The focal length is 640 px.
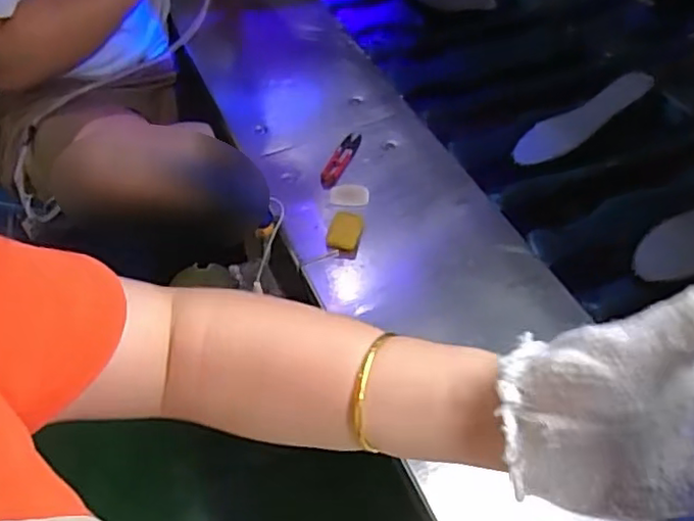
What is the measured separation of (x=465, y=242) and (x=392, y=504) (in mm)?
609

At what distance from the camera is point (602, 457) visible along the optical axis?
265 mm

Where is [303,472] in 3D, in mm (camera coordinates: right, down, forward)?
(-80, 390, 1181)

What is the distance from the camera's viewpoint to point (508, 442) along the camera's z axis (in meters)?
0.276

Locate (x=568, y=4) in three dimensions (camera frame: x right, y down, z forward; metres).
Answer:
(0.398, -0.459, 1.151)

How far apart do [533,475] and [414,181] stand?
21.36 inches

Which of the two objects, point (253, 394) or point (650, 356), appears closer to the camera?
point (650, 356)

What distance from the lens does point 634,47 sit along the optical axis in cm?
107.9

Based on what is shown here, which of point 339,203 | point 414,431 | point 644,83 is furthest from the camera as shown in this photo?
point 644,83

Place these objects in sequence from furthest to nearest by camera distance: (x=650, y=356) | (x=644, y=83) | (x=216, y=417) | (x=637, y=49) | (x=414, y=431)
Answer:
(x=637, y=49)
(x=644, y=83)
(x=216, y=417)
(x=414, y=431)
(x=650, y=356)

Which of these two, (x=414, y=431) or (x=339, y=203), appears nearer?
(x=414, y=431)

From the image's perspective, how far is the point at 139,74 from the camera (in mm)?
1066

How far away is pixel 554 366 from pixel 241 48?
2.935 feet

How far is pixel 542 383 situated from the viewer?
0.872 ft

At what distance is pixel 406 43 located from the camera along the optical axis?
44.64 inches

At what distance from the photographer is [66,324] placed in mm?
285

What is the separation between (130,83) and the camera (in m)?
1.055

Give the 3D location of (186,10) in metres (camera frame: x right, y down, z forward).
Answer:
(-0.268, -0.417, 1.071)

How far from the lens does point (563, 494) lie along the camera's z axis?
27.9 centimetres

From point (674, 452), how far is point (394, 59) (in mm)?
945

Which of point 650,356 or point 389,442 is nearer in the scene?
point 650,356

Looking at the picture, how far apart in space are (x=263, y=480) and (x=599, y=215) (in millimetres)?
781

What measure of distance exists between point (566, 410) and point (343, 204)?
530 millimetres
